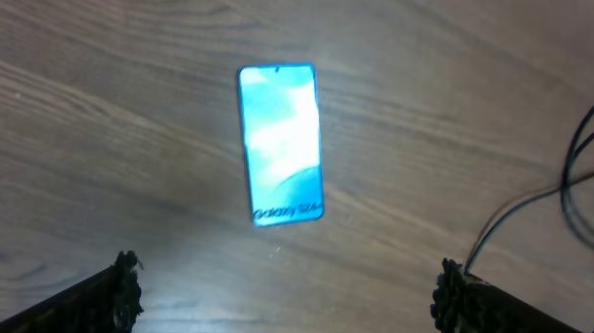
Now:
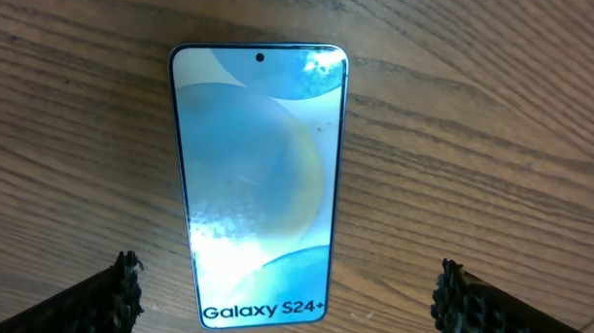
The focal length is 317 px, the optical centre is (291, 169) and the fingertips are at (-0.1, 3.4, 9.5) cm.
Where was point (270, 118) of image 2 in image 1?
[282, 96]
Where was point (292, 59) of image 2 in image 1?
[291, 70]
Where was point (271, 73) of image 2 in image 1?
[282, 77]
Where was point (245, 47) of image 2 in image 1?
[270, 65]
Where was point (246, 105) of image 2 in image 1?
[271, 92]
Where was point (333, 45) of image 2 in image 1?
[308, 63]
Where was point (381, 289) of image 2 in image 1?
[355, 200]
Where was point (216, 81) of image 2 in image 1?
[258, 82]
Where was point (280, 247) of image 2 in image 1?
[293, 168]
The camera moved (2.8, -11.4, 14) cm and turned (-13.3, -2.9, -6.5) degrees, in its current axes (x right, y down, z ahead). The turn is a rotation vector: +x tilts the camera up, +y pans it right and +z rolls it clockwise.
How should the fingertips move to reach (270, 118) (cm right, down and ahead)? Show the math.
Match in image 1: (282, 96)
Lens distortion: small
With the camera's turn undone = (282, 96) rotated by (13.3, 2.9, 6.5) degrees = (311, 13)
Disparity in y = 13 - 118 = -105 px
Pixels from centre = 13 - 169 = -156 px
Depth = (focal length · move down - pixels from centre · move ahead) / disparity = (317 · (-11.4) - (-156) · 14) / (-105) = (-3613.8 - (-2184)) / (-105) = -1429.8 / (-105) = 13.6 cm
Right of the camera = (x - centre x) · depth / focal length = (270 - 291) · 13.6 / 317 = -0.9 cm
Down from the camera = (y - centre y) · depth / focal length = (118 - 169) · 13.6 / 317 = -2.2 cm
Offset = (right, down, depth) - fingertips = (-0.9, -2.2, 13.6) - (-0.1, 3.4, 9.5) = (-0.8, -5.6, 4.1) cm
Between the fingers? no
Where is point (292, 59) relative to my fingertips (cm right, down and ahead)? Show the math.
Match in image 1: (291, 70)
Lens distortion: small
With the camera's turn undone = (291, 70) rotated by (13.3, 2.9, 6.5) degrees = (325, -17)
Disparity in y = -17 - 59 = -76 px
Pixels from centre = -17 - 169 = -186 px
Depth = (focal length · move down - pixels from centre · move ahead) / disparity = (317 · (-11.4) - (-186) · 14) / (-76) = (-3613.8 - (-2604)) / (-76) = -1009.8 / (-76) = 13.3 cm
Right of the camera = (x - centre x) · depth / focal length = (292 - 291) · 13.3 / 317 = 0.0 cm
Down from the camera = (y - centre y) · depth / focal length = (59 - 169) · 13.3 / 317 = -4.6 cm
Offset = (right, down, depth) - fingertips = (0.0, -4.6, 13.3) - (-0.1, 3.4, 9.5) = (0.1, -8.0, 3.8) cm
Between the fingers? no
